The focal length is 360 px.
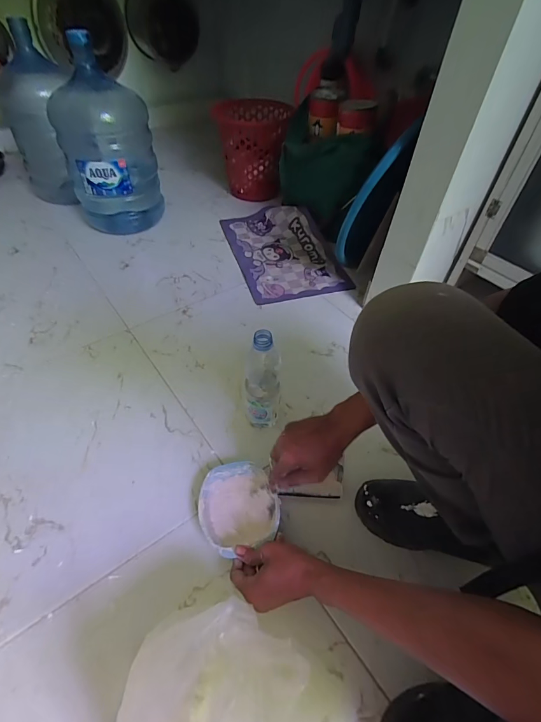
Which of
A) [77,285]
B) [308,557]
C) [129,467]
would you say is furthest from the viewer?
[77,285]

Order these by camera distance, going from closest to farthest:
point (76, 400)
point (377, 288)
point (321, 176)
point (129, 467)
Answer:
point (129, 467)
point (76, 400)
point (377, 288)
point (321, 176)

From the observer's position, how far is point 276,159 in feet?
4.030

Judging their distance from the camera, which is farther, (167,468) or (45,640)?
(167,468)

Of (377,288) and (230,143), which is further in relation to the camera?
(230,143)

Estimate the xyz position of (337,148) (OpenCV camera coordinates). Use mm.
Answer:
(192, -608, 1022)

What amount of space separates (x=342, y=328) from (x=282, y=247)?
0.384 m

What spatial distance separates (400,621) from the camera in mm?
350

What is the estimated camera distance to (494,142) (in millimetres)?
658

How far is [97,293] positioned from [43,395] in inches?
13.62

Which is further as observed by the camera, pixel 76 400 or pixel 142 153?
pixel 142 153

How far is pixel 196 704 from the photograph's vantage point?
335 mm

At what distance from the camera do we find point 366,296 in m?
0.934

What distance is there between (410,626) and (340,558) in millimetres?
259

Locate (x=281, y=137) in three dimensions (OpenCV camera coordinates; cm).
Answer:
(3.7, -75.1, 120.3)

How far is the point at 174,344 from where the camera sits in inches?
33.71

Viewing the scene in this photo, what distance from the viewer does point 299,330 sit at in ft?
2.982

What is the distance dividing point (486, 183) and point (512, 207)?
76 millimetres

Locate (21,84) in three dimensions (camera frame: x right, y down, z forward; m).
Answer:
(-0.750, -0.830, 1.077)

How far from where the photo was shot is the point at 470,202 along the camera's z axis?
74.1 centimetres

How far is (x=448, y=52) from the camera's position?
22.09 inches

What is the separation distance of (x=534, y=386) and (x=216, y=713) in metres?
0.408

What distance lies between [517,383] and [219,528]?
48.9 centimetres
